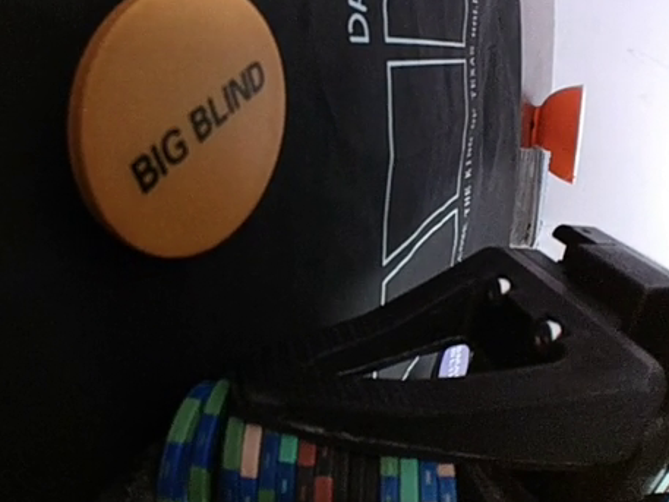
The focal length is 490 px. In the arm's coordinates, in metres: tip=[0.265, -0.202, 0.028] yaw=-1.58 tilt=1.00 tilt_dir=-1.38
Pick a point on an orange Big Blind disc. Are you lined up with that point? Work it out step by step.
Orange Big Blind disc: pixel (177, 114)
Where the gripper would land if it went straight down: (225, 424)
Gap right in the image ≈ -0.011 m
Gap up in the image ≈ 0.071 m
Image right, in the arm's axes = (cos(yaw), sin(yaw)) = (cos(-1.58), sin(-1.58)) = (-0.009, -1.000)
Image up, in the arm's axes = (-sin(yaw), cos(yaw)) = (1.000, -0.009)
Move = gap right * image right + gap up * image up = -0.011 * (-0.009, -1.000) + 0.071 * (1.000, -0.009) = (0.071, 0.010) m
Goal = tip + move = (0.265, -0.202) + (0.071, 0.010) = (0.336, -0.192) m
Length of the move = sqrt(0.071^2 + 0.010^2) = 0.072 m
Lined up (within 0.02 m)? 0.072 >= 0.02, so no
